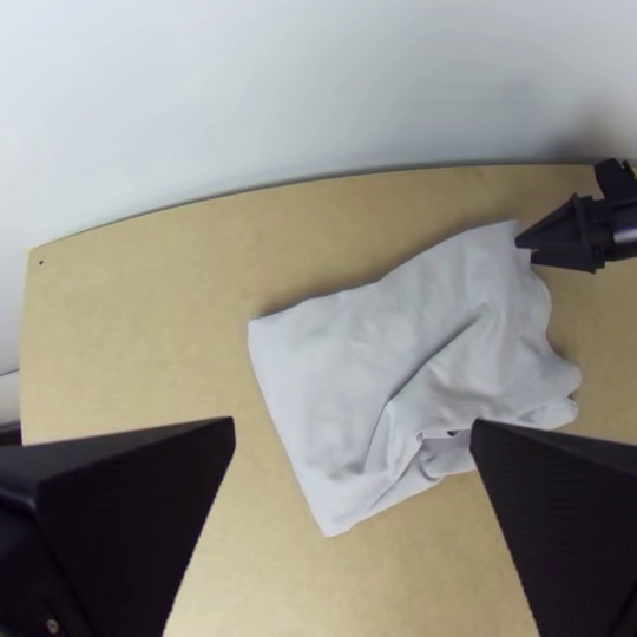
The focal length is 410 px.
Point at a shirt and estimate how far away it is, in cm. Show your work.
Pixel: (402, 353)
Edges: (378, 279), (460, 473)
Apparent span = √((460 - 378)² + (473 - 279)²) = 211 px
True span ≈ 19.7 cm
Distance = focal length × true span / apparent span = 410 × 19.7 / 211 = 38.3 cm
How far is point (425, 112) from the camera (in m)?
0.445
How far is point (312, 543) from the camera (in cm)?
32.4
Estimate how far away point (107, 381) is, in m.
0.356
